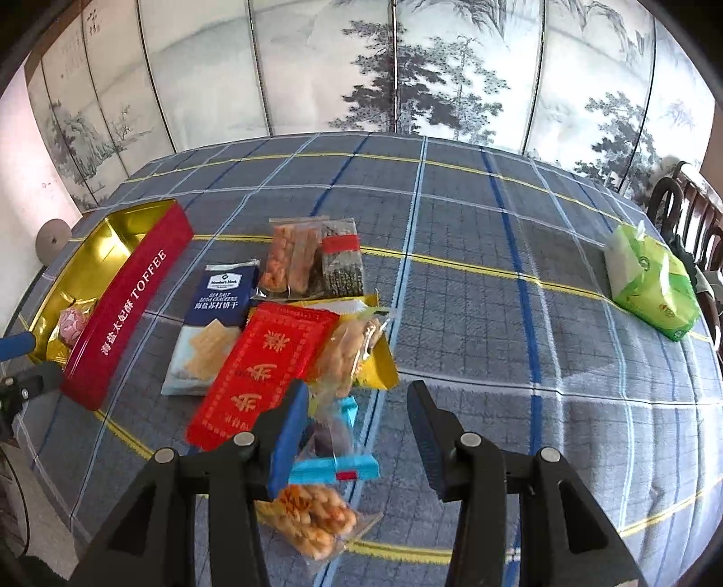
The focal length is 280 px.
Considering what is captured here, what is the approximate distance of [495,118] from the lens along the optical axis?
2.291ft

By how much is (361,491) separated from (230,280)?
179 millimetres

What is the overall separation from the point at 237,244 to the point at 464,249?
22.3cm

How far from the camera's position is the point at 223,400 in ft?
0.457

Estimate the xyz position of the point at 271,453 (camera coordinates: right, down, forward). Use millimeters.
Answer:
(-24, 40, 69)

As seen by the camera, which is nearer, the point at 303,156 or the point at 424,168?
the point at 424,168

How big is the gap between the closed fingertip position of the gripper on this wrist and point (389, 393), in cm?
4.3

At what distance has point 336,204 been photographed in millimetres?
290

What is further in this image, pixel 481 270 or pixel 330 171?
pixel 330 171

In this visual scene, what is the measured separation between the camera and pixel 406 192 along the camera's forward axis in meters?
0.302

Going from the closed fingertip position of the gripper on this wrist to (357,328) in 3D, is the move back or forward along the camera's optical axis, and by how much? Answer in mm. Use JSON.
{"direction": "forward", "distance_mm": 20}

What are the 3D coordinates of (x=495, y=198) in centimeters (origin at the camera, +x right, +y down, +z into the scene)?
(17.4, -14.3, 29.7)

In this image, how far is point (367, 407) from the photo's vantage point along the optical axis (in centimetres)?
16.1

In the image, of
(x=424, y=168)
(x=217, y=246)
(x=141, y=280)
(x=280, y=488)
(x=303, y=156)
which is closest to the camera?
(x=280, y=488)

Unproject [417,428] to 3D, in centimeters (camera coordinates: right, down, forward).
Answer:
(2.2, 4.2, 9.2)

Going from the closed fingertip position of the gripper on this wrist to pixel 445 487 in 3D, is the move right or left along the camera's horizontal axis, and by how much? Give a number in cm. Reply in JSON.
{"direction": "right", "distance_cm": 2.2}

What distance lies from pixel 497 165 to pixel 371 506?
473 millimetres

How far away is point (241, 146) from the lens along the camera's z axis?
0.468m

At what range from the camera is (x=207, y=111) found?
2.589ft

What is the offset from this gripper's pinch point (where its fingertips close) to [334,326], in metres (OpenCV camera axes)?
(-0.014, -0.028, 0.033)

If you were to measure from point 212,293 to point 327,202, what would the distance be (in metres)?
0.165

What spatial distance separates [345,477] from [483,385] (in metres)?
0.105

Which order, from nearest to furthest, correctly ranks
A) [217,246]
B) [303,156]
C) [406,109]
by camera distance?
[217,246] < [303,156] < [406,109]

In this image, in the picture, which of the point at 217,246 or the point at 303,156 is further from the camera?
the point at 303,156

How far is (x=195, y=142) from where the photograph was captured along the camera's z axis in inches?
35.64

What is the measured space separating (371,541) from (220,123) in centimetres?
129.3

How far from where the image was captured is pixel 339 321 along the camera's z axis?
16.5 centimetres
